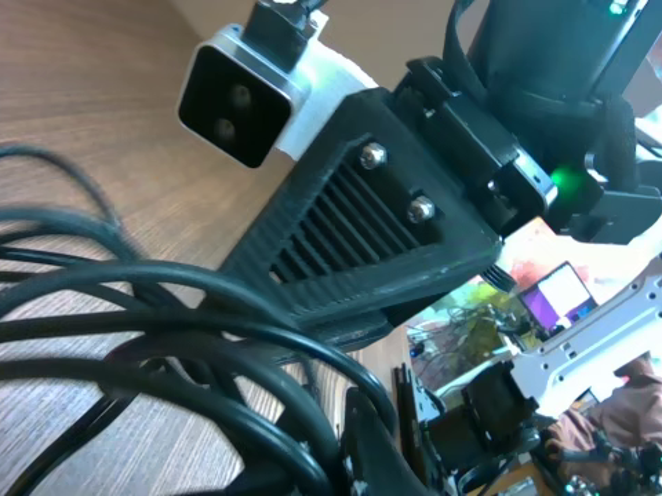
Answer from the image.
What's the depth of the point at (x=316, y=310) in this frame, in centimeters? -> 10.7
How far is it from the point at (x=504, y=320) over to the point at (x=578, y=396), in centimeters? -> 210.6
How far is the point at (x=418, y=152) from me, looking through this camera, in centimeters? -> 13.3
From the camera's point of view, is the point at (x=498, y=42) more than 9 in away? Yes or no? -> no
